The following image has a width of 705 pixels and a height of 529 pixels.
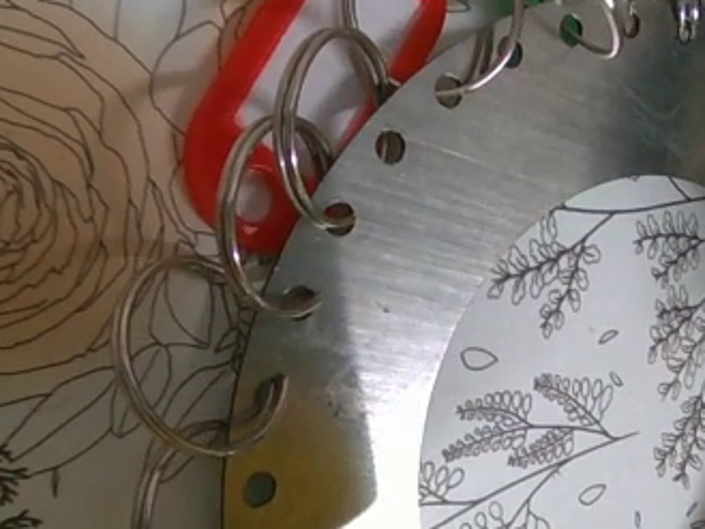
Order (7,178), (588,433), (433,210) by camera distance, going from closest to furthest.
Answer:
(7,178)
(433,210)
(588,433)

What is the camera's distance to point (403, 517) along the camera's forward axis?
11.5cm

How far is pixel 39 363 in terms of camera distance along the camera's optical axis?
3.61 inches

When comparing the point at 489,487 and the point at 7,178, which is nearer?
the point at 7,178

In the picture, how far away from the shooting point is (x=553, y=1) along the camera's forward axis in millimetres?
122

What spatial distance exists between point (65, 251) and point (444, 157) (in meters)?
0.05

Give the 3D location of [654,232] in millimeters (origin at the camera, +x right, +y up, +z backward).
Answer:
(54, 6, -146)

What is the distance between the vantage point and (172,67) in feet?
0.32

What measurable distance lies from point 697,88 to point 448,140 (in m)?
0.06

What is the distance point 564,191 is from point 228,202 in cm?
5.5

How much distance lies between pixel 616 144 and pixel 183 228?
73mm

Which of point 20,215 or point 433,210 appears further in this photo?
point 433,210

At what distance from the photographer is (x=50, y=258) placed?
92mm

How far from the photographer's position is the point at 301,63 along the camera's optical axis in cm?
10.6

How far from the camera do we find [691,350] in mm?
153

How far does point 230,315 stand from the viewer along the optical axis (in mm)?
103

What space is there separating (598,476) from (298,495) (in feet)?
0.20

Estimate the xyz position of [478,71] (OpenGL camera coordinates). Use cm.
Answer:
(1.8, 2.7, -11.6)

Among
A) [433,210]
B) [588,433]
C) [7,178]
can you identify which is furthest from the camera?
[588,433]

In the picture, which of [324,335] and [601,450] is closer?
[324,335]

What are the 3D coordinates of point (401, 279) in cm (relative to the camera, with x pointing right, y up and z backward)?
(0.7, -0.2, -11.1)

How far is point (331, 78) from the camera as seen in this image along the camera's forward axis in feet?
0.36
